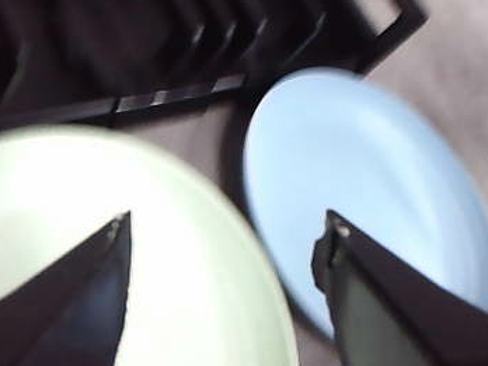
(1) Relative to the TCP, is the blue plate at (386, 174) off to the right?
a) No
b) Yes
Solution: b
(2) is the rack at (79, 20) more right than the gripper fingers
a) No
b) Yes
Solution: a
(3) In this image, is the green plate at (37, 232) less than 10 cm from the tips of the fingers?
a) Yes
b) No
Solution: b
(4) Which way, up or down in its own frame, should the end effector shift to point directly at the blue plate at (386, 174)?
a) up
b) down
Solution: b
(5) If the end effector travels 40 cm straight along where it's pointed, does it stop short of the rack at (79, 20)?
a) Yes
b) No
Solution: b
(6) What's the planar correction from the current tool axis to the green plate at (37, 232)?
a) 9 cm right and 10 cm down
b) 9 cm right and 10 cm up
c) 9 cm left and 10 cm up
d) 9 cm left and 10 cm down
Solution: d
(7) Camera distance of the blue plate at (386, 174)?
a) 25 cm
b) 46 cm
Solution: b
